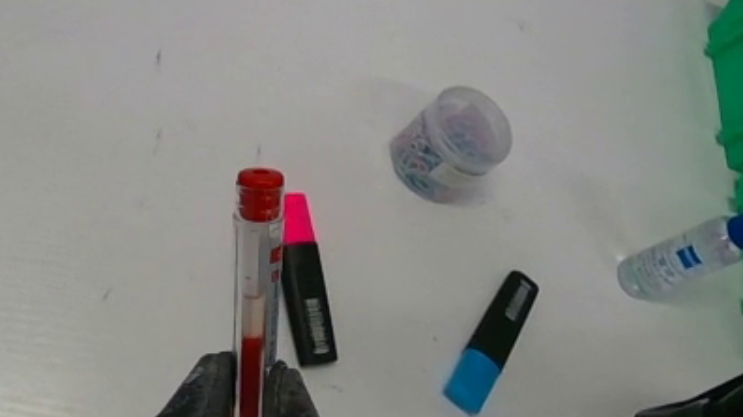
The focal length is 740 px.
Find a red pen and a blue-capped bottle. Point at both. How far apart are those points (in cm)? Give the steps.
Red pen: at (262, 186), depth ≈ 12.3 cm
Blue-capped bottle: at (715, 244), depth ≈ 45.9 cm
Difference in the image plane ≈ 27.7 cm
Depth difference = 45.9 - 12.3 = 33.6 cm
Straight-line distance = sqrt(difference in the image plane^2 + depth difference^2) = sqrt(27.7^2 + 33.6^2) = 43.5 cm
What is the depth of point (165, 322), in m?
0.412
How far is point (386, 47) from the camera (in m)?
0.523
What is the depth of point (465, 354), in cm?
45.9
